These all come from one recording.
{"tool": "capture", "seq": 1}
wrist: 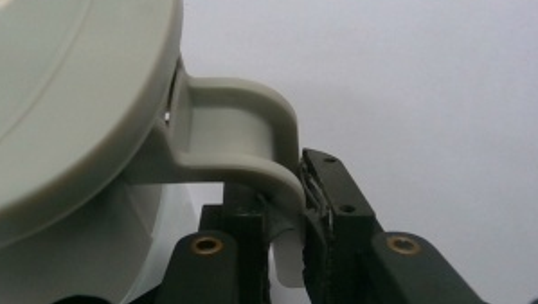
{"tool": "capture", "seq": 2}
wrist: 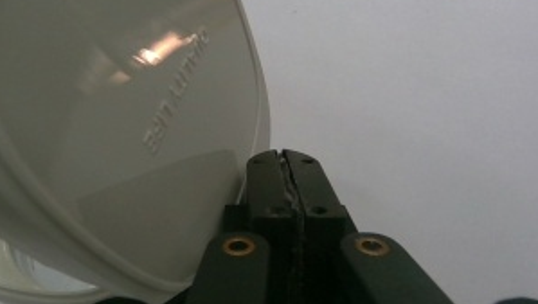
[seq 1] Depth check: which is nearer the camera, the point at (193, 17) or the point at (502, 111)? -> The point at (502, 111).
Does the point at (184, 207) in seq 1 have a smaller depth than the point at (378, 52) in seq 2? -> Yes.
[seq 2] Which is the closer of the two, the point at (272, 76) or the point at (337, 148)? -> The point at (337, 148).
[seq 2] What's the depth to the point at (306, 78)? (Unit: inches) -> 11.2in.
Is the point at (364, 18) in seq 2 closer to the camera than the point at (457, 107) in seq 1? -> No.
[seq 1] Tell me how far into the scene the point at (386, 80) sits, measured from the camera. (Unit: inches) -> 8.3in.
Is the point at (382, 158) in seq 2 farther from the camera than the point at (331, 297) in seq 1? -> Yes.
